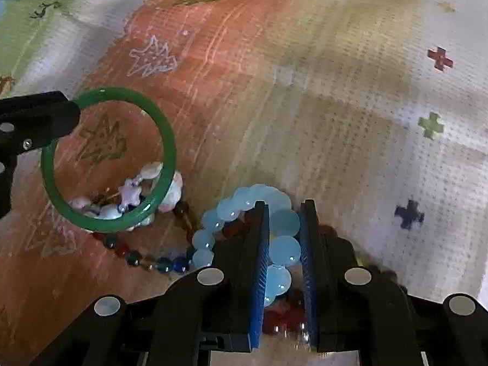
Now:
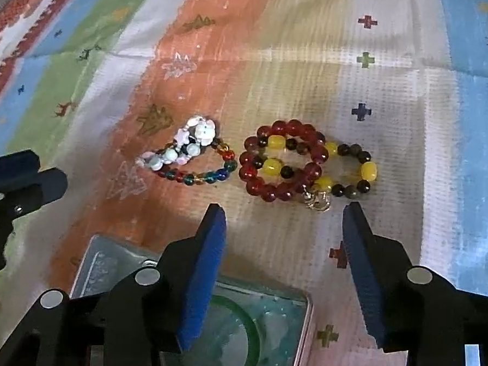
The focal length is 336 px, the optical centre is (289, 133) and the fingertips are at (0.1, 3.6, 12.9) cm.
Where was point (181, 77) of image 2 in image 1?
[151, 77]
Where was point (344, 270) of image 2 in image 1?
out of view
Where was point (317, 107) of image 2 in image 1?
[346, 188]
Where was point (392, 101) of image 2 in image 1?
[453, 203]
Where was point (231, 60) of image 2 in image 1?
[228, 69]
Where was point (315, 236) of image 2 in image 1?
out of view
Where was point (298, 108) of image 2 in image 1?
[317, 182]
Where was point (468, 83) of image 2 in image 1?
out of view
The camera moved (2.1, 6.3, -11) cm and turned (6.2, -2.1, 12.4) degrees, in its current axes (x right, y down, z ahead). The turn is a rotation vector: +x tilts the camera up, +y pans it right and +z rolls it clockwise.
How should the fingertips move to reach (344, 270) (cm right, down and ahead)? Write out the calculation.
Match in image 1: out of view, so can't triangulate
Depth ~ 21.3 cm
Right of the camera ~ 3.7 cm
Down from the camera ~ 9.3 cm
From the fingertips = (right, down, depth) - fingertips = (3.7, 9.3, 21.3) - (0.1, 3.6, 12.9) = (3.6, 5.7, 8.4) cm
Between the fingers? no
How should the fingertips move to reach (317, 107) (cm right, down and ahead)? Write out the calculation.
Match in image 1: (346, 188)
Lens distortion: small
With the camera's turn undone = (346, 188) rotated by (-6.2, 2.1, -12.4) degrees = (375, 211)
Parallax in y = 211 - 107 = 104 px
Pixels from centre = 211 - 133 = 78 px
Depth = (focal length * move down - pixels from centre * move ahead) / parallax = (336 * 6.3 - 78 * (-11)) / 104 = (2116.8 - (-858)) / 104 = 2974.8 / 104 = 28.6 cm
Right of the camera = (x - centre x) * depth / focal length = (317 - 289) * 28.6 / 336 = 2.4 cm
Down from the camera = (y - centre y) * depth / focal length = (107 - 133) * 28.6 / 336 = -2.2 cm
From the fingertips = (right, down, depth) - fingertips = (2.4, -2.2, 28.6) - (0.1, 3.6, 12.9) = (2.3, -5.8, 15.7) cm
Between the fingers? no
